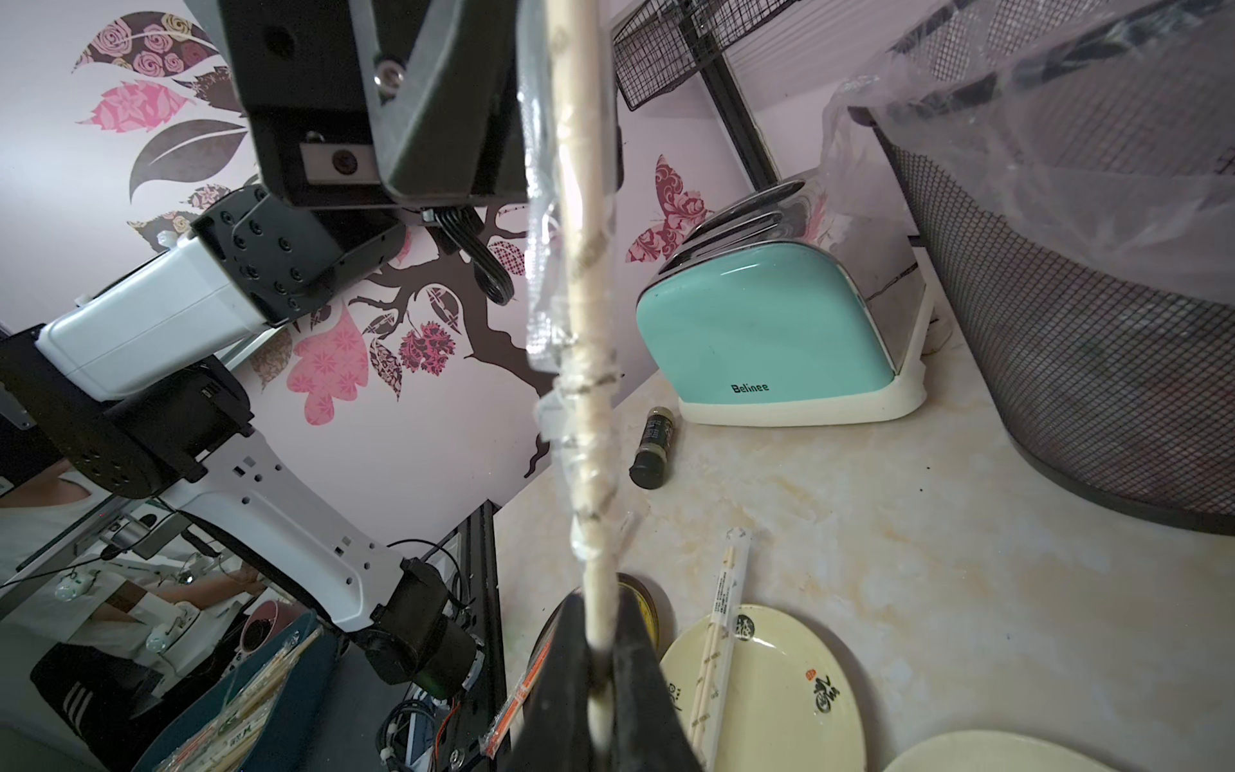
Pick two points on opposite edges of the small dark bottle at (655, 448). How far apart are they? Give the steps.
Actual size ≈ 11.1 cm
Opposite edges: (642, 487), (669, 410)
Size in pixels = √((669 − 642)² + (487 − 410)²) = 82 px
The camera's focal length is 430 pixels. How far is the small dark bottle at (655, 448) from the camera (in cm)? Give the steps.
Depth = focal length × actual size / size in pixels = 430 × 11.1 / 82 = 58.2 cm
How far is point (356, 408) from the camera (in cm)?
69.8
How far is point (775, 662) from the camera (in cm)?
31.5
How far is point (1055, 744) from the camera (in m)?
0.217
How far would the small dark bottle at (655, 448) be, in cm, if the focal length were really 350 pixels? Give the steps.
Depth = focal length × actual size / size in pixels = 350 × 11.1 / 82 = 47.4 cm
